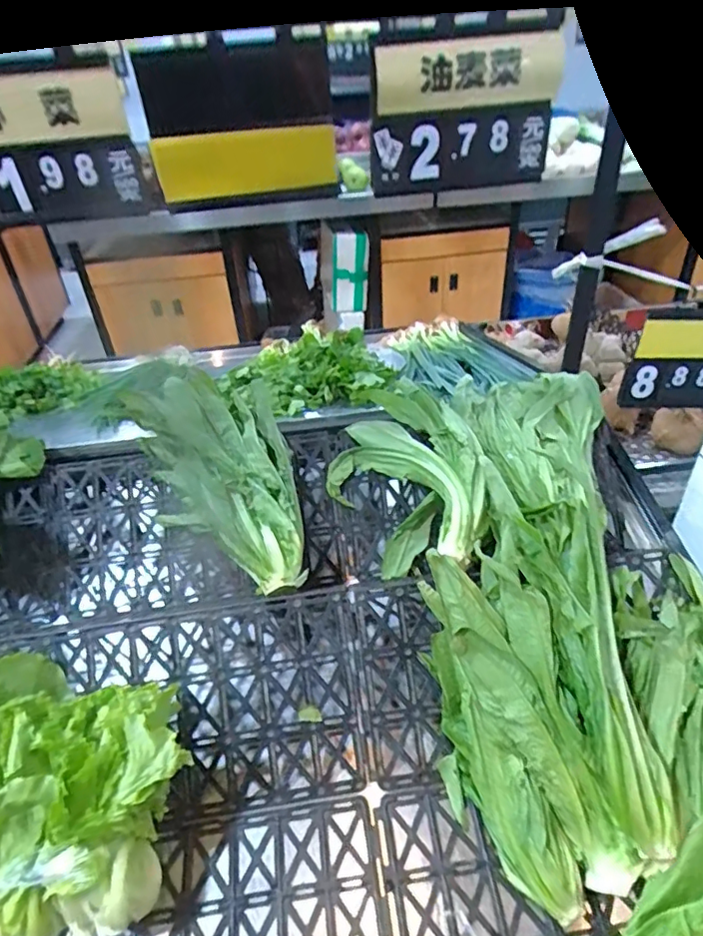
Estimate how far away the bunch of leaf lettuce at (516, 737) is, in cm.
54.4
